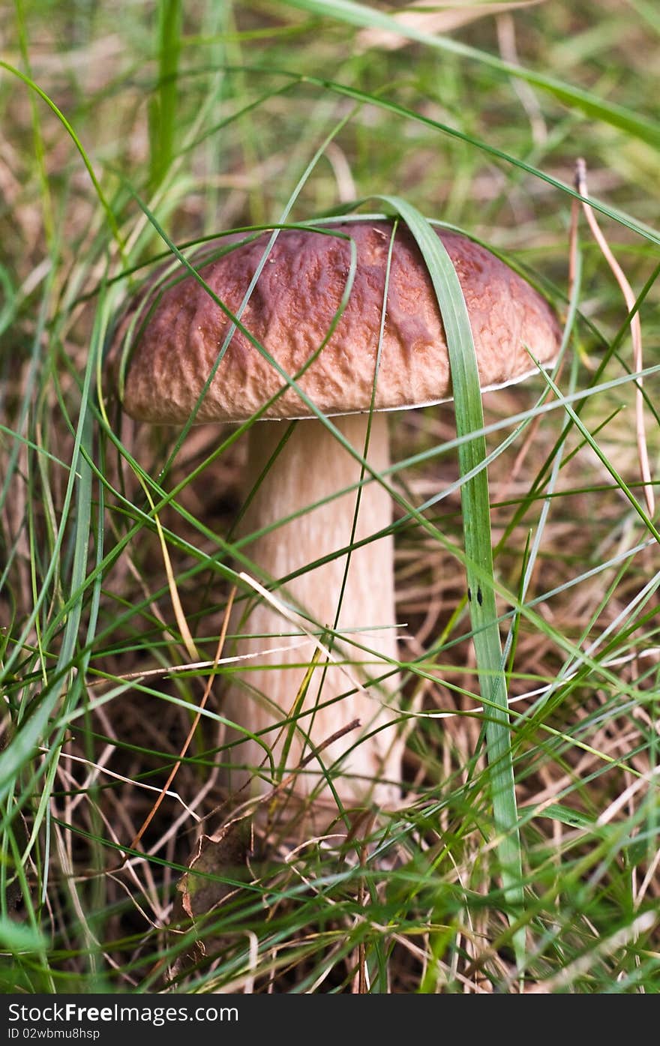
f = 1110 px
Of the green grass blade at (x=477, y=547) and the white mushroom stem at (x=322, y=603), the camera is closer to the green grass blade.
Between the surface at (x=427, y=571) and the surface at (x=213, y=283), the lens is nearest to the surface at (x=213, y=283).
From the lens, the brown mushroom cap at (x=309, y=321) is about 21.8 centimeters away.
The 3D distance between the white mushroom stem at (x=322, y=603) and the green grass blade at (x=477, y=547) comes to 5.3 centimeters.
From the look of it, the surface at (x=433, y=329) is 21.7 centimeters from the camera.
Along the camera's viewing axis, the surface at (x=155, y=732) is 27.1 centimeters out.
